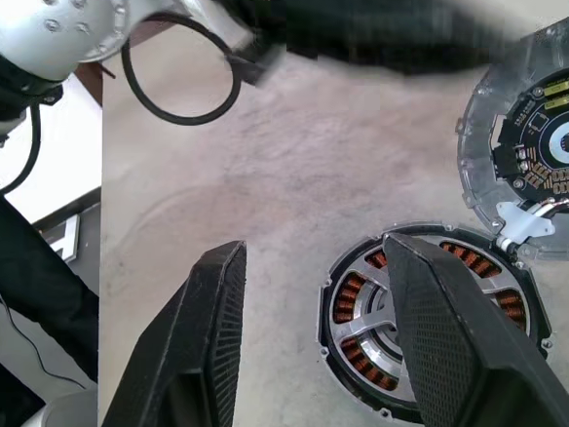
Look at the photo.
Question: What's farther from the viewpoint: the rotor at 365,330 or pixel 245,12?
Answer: The rotor at 365,330

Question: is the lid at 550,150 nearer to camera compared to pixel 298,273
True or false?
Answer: True

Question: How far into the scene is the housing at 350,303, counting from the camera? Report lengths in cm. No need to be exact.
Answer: 18 centimeters

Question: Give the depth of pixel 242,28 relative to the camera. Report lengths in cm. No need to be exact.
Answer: 15 centimeters

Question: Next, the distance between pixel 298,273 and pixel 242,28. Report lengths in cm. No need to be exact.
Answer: 14 centimeters

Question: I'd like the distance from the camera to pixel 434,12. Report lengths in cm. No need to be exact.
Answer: 10 centimeters

